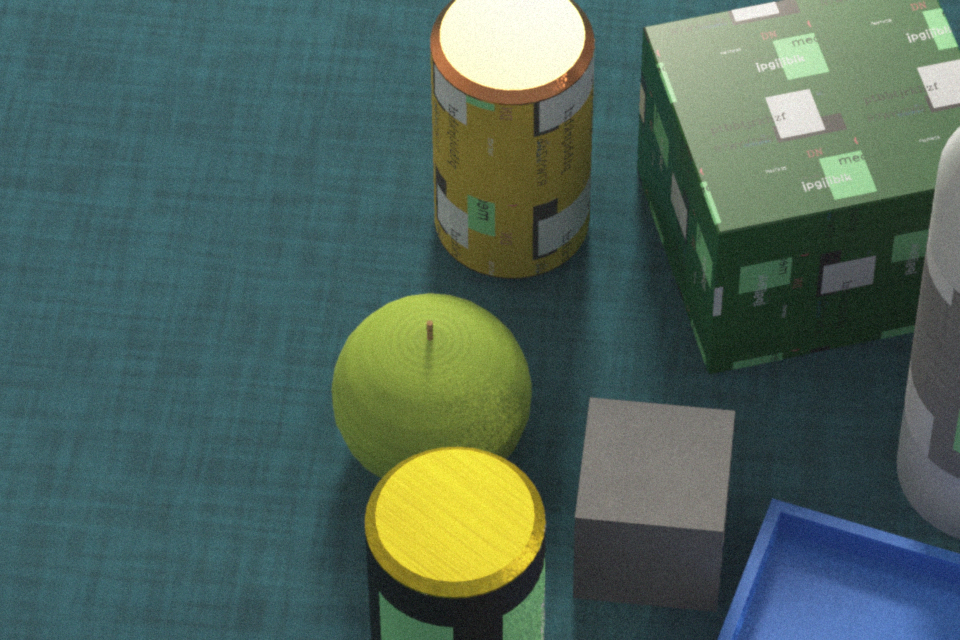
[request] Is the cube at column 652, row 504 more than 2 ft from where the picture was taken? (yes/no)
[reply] Yes.
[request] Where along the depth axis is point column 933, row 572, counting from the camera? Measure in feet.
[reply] 4.9 ft.
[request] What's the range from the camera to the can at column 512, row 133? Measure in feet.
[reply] 5.0 ft.
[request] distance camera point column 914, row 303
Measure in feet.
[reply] 5.1 ft.
